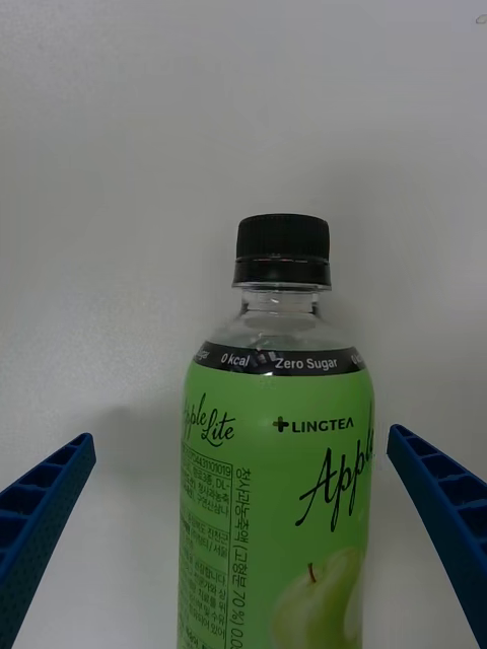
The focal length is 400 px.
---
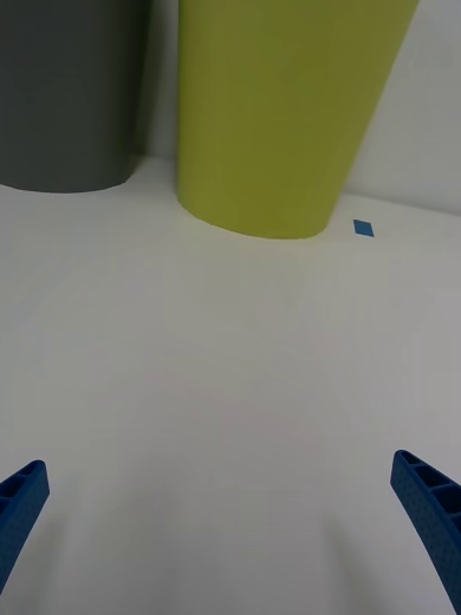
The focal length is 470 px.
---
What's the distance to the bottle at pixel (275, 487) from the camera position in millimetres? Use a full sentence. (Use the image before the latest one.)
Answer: The camera sees the bottle at pixel (275, 487) at a depth of 105 mm.
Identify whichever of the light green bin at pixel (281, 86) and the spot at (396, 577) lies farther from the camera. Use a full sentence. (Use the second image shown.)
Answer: Comparing how far the light green bin at pixel (281, 86) and the spot at (396, 577) are from the camera, the farther is the light green bin at pixel (281, 86).
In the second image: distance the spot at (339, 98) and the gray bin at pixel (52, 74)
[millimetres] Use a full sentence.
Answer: The 3D distance between the spot at (339, 98) and the gray bin at pixel (52, 74) comes to 221 mm.
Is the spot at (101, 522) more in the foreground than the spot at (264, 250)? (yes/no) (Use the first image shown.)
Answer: no
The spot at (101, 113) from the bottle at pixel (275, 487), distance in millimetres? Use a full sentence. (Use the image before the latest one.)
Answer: The actual distance between the spot at (101, 113) and the bottle at pixel (275, 487) is close to 150 mm.
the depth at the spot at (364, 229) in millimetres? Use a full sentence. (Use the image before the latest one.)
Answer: The picture puts the spot at (364, 229) at a depth of 169 mm.
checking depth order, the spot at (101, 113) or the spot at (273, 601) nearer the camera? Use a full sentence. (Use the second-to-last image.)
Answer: Of the spot at (101, 113) and the spot at (273, 601), the lower depth value goes to the spot at (273, 601).
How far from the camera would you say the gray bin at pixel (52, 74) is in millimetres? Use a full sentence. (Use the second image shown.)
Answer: Along the camera's viewing axis, the gray bin at pixel (52, 74) is 365 mm out.
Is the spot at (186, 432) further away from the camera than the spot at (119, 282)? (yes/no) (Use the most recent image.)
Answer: no
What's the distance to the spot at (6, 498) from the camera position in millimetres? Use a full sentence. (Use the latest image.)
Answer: By my estimate, the spot at (6, 498) is 118 mm from the camera.
